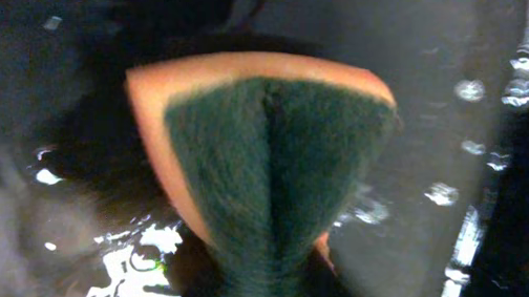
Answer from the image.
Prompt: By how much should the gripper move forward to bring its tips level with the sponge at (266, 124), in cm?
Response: about 1.4 centimeters

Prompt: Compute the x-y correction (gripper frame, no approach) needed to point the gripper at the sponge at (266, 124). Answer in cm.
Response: right: 0.1 centimeters and up: 3.1 centimeters

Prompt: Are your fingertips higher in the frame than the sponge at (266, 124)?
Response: no

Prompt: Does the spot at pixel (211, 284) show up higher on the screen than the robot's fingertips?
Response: no

